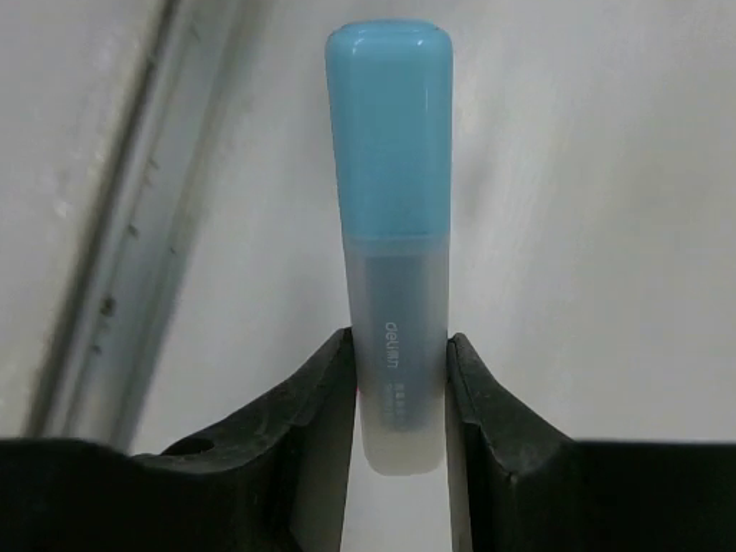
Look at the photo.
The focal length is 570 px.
Query: With the gripper opened to 0.9 centimetres, will the light-blue marker @ (389, 68) fit between the fingers? True or false?
Result: False.
